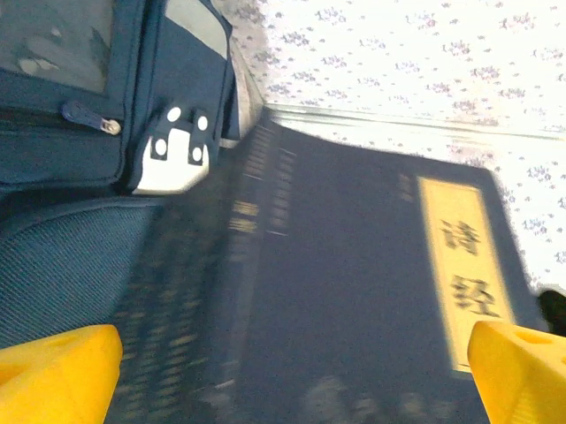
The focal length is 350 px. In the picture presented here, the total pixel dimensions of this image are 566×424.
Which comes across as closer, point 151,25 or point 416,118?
point 151,25

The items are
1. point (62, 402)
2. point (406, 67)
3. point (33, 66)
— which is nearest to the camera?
point (62, 402)

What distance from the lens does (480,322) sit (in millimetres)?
86

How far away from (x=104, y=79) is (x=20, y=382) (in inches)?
9.17

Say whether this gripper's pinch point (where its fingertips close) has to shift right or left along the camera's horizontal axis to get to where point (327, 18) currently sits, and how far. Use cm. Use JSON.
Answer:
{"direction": "right", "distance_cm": 7.4}

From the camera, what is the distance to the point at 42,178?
209 millimetres

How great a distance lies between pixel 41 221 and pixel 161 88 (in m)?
0.149

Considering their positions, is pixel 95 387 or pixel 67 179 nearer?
pixel 95 387

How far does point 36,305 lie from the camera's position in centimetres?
21.9

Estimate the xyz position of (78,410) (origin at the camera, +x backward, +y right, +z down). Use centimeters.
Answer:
(-7.7, -4.6, 4.5)

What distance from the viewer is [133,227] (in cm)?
29.3

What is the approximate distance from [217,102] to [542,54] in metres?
0.502

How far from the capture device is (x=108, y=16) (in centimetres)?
24.1

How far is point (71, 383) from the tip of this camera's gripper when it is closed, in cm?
5.1

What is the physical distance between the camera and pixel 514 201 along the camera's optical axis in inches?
28.67

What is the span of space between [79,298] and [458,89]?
0.679 metres

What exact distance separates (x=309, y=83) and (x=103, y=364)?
71.8cm

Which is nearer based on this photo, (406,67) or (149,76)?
(149,76)

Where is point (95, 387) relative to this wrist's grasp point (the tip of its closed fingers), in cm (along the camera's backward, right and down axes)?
(0.9, -4.7, 0.8)

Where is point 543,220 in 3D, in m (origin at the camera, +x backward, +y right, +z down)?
(-0.712, 0.546, 0.017)

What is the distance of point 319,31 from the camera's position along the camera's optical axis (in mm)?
582

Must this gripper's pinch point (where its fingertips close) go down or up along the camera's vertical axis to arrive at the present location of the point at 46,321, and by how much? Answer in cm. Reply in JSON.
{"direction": "down", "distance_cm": 3.9}

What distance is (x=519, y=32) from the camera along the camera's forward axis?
49.6 centimetres

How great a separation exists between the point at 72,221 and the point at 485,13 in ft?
1.870

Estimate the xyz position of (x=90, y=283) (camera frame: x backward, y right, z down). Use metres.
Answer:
(-0.260, -0.143, 0.054)

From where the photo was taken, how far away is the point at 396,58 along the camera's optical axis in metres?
0.599

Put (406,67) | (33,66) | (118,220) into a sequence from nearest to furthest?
(33,66) < (118,220) < (406,67)
